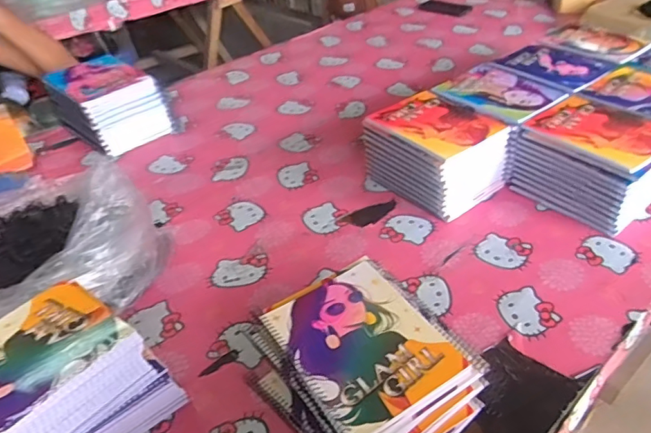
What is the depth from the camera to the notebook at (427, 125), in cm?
86.1
